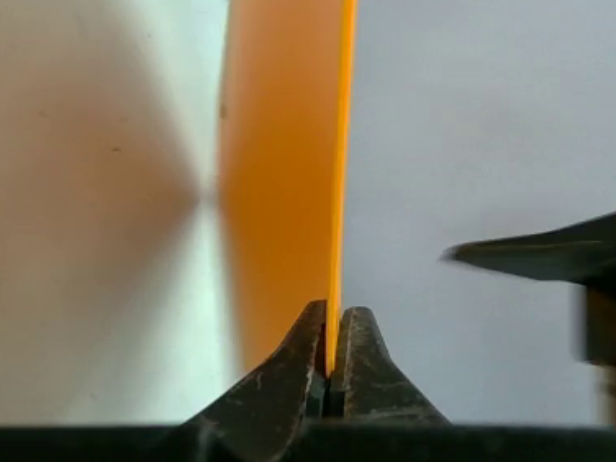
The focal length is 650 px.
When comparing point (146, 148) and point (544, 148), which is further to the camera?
point (544, 148)

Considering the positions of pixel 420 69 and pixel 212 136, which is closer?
pixel 212 136

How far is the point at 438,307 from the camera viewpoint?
2.000 ft

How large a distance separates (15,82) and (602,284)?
11.34 inches

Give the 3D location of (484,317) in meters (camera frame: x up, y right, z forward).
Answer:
(-0.082, 0.168, 0.599)

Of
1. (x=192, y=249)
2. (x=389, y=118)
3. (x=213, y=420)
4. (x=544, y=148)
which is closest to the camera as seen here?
(x=213, y=420)

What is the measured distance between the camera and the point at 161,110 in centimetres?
40.8

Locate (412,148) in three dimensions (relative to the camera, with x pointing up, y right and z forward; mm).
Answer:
(74, 94, 576)

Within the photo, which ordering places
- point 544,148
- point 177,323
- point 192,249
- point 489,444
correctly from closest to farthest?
point 489,444
point 177,323
point 192,249
point 544,148

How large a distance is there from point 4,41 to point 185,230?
0.491ft

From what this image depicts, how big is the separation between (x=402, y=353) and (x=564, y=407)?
0.17 meters

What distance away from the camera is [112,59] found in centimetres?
37.5

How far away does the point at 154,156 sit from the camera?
0.40 metres

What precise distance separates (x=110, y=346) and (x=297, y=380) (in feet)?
0.86

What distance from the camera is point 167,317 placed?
382 millimetres

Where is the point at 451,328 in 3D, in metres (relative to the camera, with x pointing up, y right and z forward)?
(-0.094, 0.139, 0.612)

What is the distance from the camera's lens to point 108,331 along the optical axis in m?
0.34

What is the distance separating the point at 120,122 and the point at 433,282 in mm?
341

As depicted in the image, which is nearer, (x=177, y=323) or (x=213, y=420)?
(x=213, y=420)

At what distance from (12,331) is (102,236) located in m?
0.07

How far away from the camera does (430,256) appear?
0.60 m

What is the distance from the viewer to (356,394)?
9.0 centimetres

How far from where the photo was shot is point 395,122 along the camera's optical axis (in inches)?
22.58
